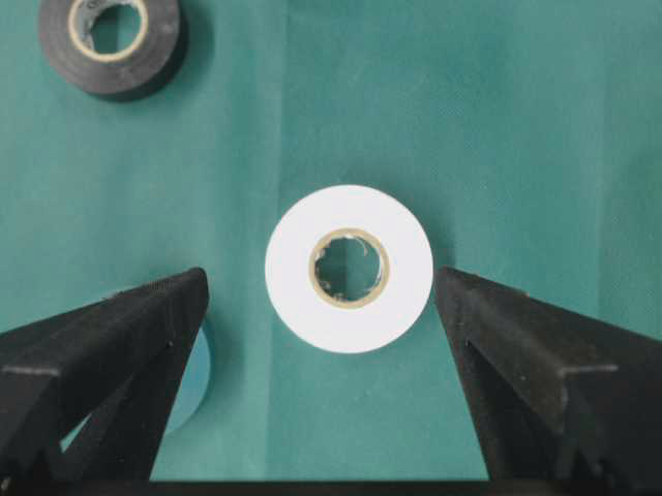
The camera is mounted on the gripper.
Input: Give me the range from the camera to the white tape at (349,267). (in centimeters) A rough figure will do. Reply in plain English.
Output: It's 32 cm away.
Input: Give me the range from the camera to the surface at (498,74). (in centimeters) A rough figure will do. Reply in plain English.
Output: It's 31 cm away.
Input: Give me the range from the camera to the surface at (101,79). (in centimeters) A rough figure will do. Reply in plain English.
Output: It's 30 cm away.
Input: Give me the range from the camera to the surface at (620,74). (in centimeters) A rough figure will do. Reply in plain English.
Output: It's 31 cm away.
Input: Give me the range from the camera to the surface at (382,361). (in centimeters) A rough figure will do. Reply in plain English.
Output: It's 32 cm away.
Input: Give me the range from the camera to the surface at (108,204). (in centimeters) A rough figure will do. Reply in plain English.
Output: It's 32 cm away.
Input: Tell me how far into the scene the surface at (232,275) sits, measured from the camera. (in centimeters) A rough figure will do. Reply in plain English.
Output: I'd say 32 cm.
